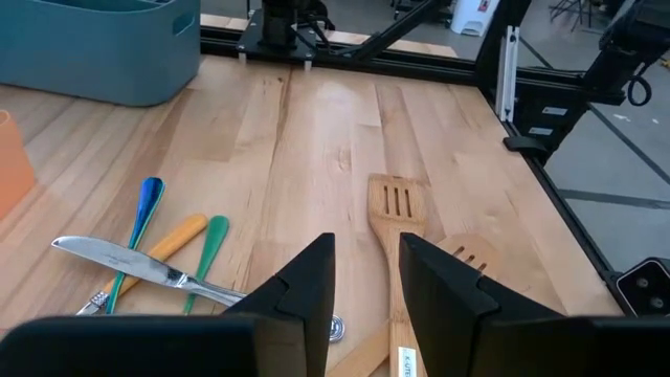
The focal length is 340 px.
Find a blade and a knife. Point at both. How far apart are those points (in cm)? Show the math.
Blade: pixel (131, 262), depth ~ 25.7 cm
Knife: pixel (194, 224), depth ~ 30.0 cm
Difference in the image plane ~ 3.9 cm
Depth difference = 30.0 - 25.7 = 4.3 cm
Total distance = sqrt(difference in the image plane**2 + depth difference**2) = sqrt(3.9**2 + 4.3**2) = 5.8 cm
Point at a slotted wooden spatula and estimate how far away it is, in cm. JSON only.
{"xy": [396, 209], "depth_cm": 35.4}
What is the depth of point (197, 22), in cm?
45.4
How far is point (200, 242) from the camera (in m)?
0.295
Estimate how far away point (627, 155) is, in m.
2.251
